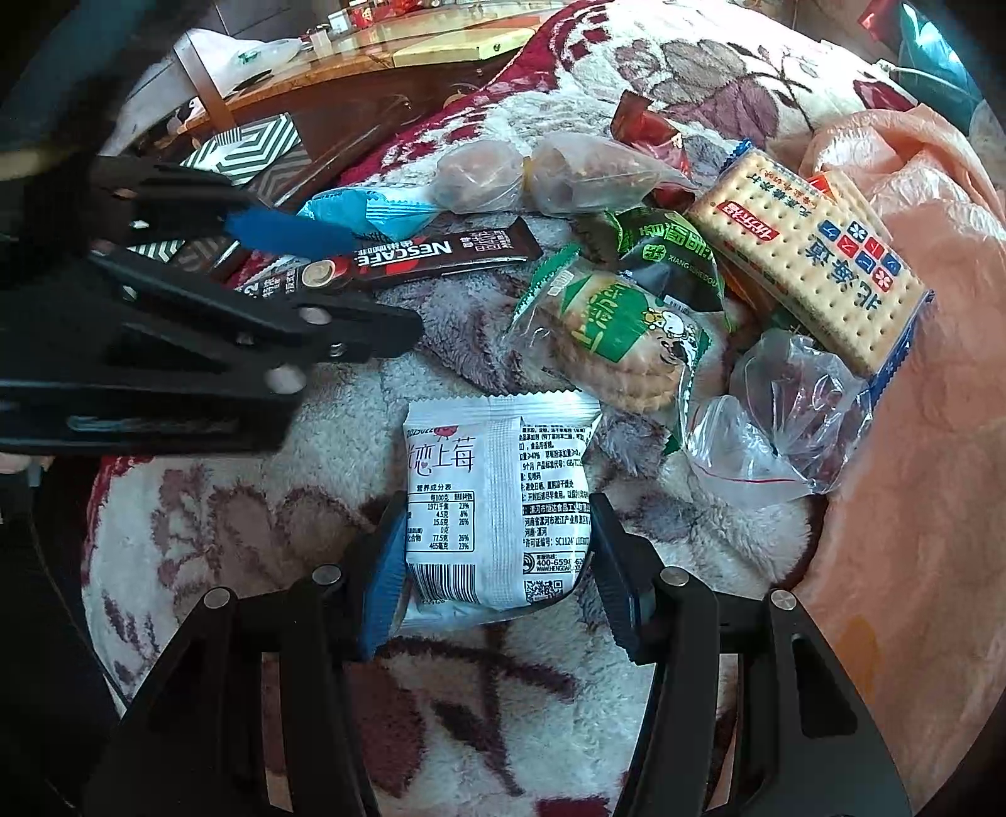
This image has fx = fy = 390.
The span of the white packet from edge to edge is 0.050 m.
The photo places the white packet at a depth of 0.097 m.
